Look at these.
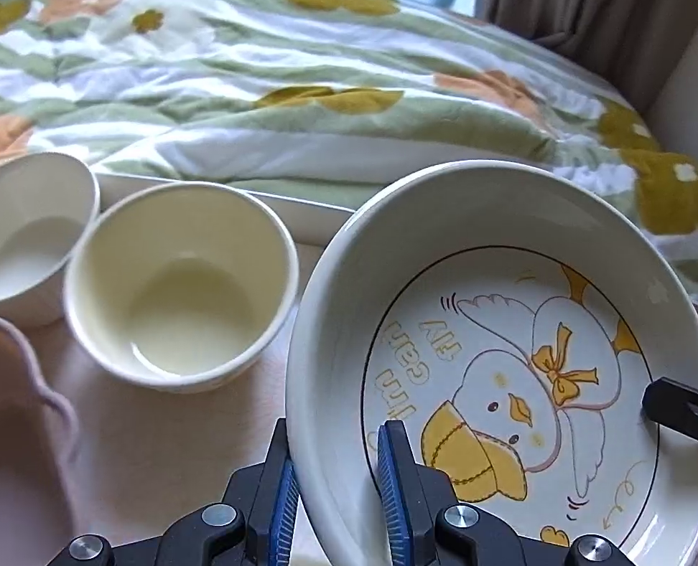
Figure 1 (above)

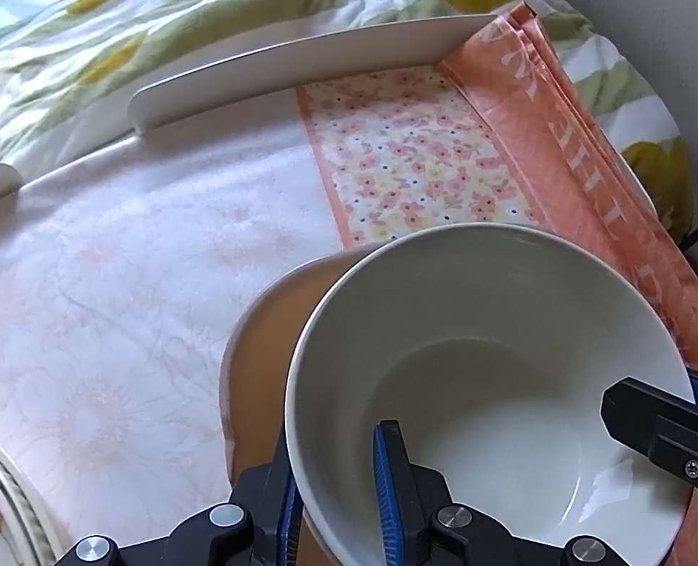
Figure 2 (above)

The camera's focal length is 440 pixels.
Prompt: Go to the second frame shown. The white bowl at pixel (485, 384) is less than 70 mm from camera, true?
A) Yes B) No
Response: B

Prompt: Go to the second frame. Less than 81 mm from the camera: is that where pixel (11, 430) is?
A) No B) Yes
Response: A

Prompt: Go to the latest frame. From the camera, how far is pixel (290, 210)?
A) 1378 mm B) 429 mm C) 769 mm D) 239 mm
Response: D

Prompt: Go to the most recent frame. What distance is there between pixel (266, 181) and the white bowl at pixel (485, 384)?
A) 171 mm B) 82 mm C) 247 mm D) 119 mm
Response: A

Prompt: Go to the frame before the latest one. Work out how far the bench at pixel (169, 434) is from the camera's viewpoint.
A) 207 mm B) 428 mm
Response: A

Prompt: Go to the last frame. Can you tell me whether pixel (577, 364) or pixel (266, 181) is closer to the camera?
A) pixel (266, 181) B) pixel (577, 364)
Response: B

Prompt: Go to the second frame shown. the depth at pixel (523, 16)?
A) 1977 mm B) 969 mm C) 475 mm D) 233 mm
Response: D

